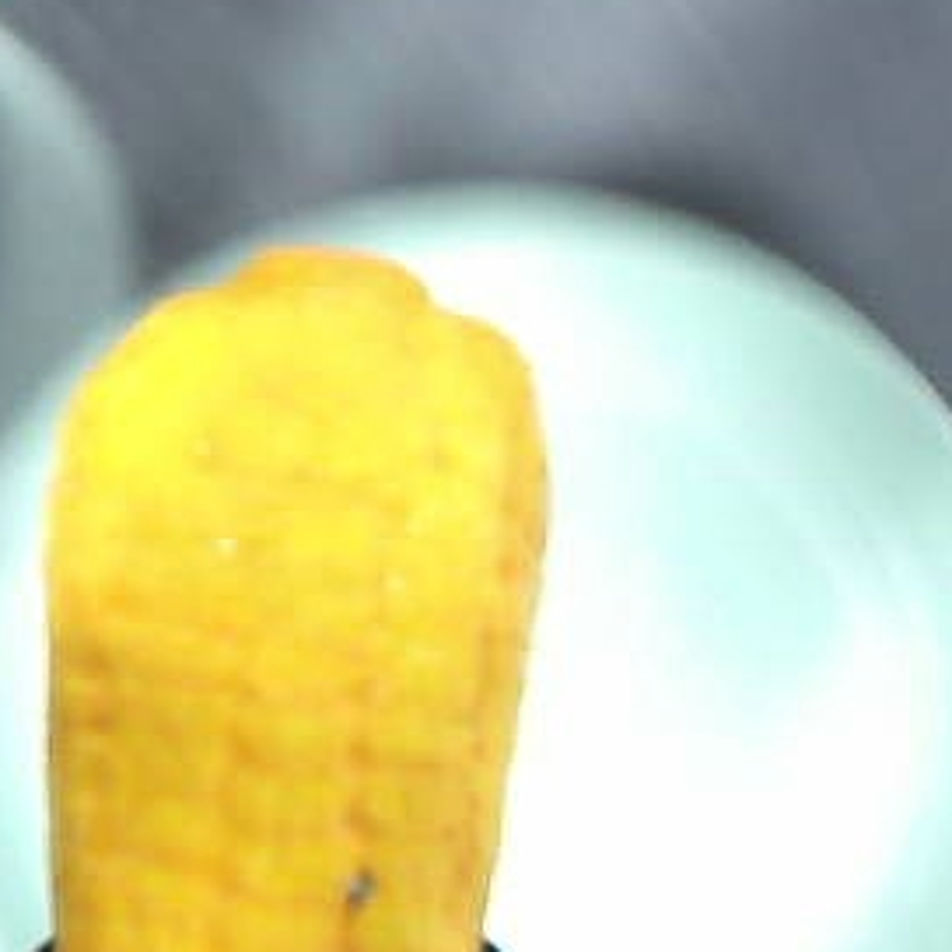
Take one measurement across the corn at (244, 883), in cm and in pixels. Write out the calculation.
True size ≈ 2.9 cm
Endpoints: (57, 883), (484, 883)
Size in the image = 484 - 57 = 427 px
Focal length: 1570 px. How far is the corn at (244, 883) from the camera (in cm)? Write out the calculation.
Distance = focal length * true size / size in the image = 1570 * 2.9 / 427 = 10.7 cm
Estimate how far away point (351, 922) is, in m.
0.10
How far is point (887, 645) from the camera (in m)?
0.29
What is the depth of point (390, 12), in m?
0.28
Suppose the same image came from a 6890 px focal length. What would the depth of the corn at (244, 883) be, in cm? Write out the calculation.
Distance = focal length * true size / size in the image = 6890 * 2.9 / 427 = 46.8 cm
